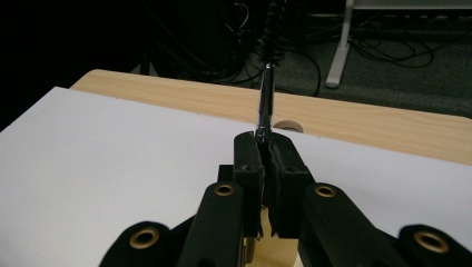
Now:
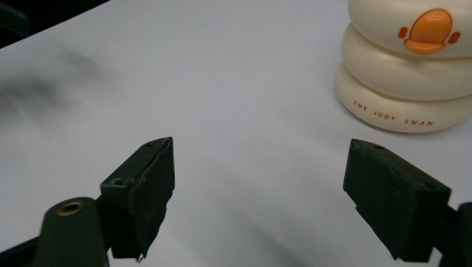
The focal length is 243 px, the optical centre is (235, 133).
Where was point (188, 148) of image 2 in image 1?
out of view
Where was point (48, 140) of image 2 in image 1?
out of view
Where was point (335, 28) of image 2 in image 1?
[216, 167]
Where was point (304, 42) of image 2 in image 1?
[190, 193]
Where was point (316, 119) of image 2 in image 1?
out of view
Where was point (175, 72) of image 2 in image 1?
[74, 254]
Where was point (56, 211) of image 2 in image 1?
on the gripper
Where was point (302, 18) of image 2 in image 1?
[189, 153]
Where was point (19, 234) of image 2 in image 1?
out of view
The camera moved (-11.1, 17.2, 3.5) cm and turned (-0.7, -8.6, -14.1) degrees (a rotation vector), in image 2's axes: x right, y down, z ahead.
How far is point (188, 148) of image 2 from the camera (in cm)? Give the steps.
In image 1: out of view, so can't triangulate
Depth by eye ≈ 21.1 cm
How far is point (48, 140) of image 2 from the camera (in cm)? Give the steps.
In image 1: out of view, so can't triangulate
Depth by eye ≈ 25.1 cm
